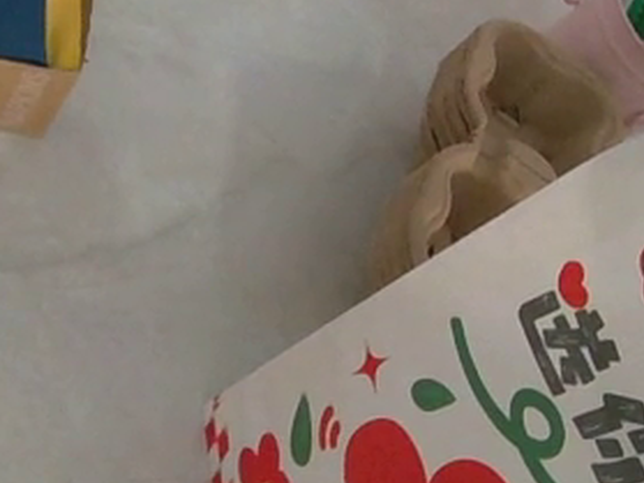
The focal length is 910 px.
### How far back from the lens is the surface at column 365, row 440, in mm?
309 mm

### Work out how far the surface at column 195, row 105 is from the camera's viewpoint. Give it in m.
0.486 m

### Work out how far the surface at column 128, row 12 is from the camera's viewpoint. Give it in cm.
48.8 cm

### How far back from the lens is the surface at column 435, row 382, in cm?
28.3 cm

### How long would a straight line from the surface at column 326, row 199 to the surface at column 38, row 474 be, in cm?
22.2 cm

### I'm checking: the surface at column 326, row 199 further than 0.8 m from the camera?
No

